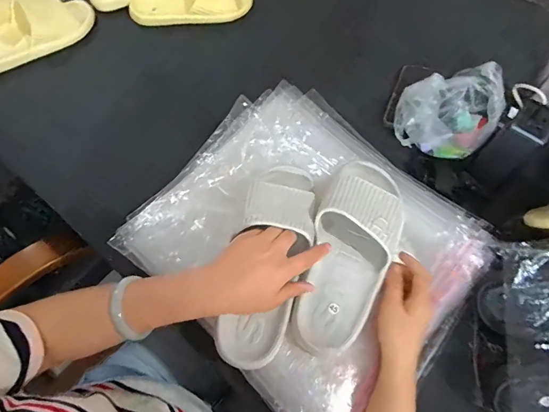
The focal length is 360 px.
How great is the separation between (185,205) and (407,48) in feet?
2.394

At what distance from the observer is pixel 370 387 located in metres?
0.424

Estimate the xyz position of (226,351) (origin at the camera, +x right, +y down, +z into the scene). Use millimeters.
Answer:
(-54, 163, 406)

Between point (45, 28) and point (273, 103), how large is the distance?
1.674 ft

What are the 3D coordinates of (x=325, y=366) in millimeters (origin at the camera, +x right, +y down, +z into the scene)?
(60, 189, 424)

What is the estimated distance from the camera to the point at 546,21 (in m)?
0.759

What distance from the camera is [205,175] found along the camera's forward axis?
52.4 centimetres

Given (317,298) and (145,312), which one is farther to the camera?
(317,298)

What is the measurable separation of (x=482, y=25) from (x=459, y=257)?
2.082 ft

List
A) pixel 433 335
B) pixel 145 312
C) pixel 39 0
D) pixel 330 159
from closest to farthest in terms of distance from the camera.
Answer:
1. pixel 145 312
2. pixel 433 335
3. pixel 330 159
4. pixel 39 0

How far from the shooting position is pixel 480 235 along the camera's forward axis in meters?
0.497

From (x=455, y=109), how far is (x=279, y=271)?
0.421m

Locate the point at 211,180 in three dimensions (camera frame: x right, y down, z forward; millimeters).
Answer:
(-91, -37, 523)

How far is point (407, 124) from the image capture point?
588 millimetres

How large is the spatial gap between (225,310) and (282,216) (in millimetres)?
152

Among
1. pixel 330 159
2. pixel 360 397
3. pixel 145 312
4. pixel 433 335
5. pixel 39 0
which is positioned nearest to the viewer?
pixel 145 312

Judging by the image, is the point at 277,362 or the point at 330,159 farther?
the point at 330,159

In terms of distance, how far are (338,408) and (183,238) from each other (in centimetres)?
28.8

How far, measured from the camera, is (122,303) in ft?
1.263

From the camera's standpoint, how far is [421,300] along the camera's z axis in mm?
430

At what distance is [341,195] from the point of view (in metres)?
0.469

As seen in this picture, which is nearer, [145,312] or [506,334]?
[145,312]

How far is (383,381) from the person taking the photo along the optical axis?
40.3 centimetres
